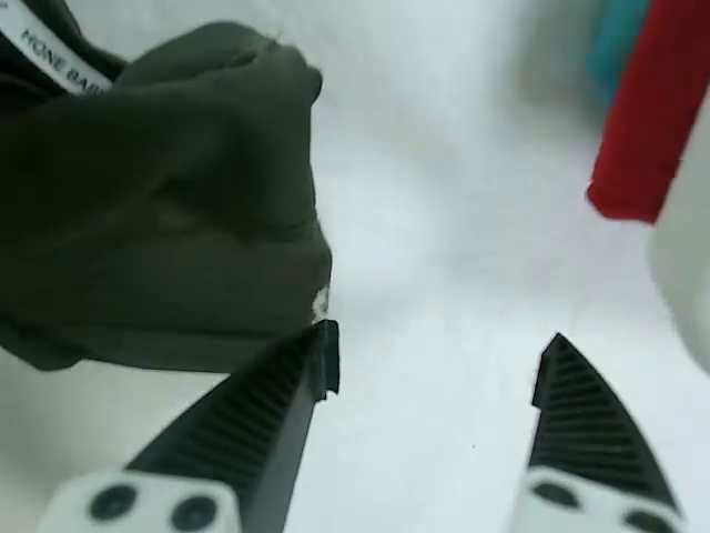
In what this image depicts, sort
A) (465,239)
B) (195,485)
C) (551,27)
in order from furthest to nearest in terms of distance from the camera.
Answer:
(465,239)
(551,27)
(195,485)

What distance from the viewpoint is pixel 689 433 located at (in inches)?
7.56

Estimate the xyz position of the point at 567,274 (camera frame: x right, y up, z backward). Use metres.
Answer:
(0.066, -0.003, -0.165)

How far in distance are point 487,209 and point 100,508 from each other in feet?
0.413

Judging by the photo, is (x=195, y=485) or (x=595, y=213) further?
(x=595, y=213)

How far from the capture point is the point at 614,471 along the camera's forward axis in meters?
0.079

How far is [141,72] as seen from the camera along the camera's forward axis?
0.453 feet

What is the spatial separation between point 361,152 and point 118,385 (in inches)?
5.24

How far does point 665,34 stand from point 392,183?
7.8 cm

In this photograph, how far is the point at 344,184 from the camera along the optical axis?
15.6 centimetres

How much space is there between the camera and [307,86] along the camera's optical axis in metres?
0.141

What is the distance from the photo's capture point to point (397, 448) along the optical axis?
8.00 inches

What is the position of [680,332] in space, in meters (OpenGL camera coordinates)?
(0.060, -0.013, -0.096)

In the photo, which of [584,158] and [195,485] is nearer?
[195,485]

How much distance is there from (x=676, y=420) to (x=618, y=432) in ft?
0.420

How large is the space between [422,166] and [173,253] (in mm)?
83

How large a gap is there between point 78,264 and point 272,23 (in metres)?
0.095

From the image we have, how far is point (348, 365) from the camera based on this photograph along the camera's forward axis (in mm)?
186

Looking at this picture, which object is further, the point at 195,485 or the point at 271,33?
the point at 271,33

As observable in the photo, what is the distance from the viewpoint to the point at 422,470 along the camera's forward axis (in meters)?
0.208

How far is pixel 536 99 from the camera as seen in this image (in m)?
0.142

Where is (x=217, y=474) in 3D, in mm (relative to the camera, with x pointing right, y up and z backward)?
(-24, -33, -81)

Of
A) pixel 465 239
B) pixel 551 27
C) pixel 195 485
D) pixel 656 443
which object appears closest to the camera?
pixel 195 485
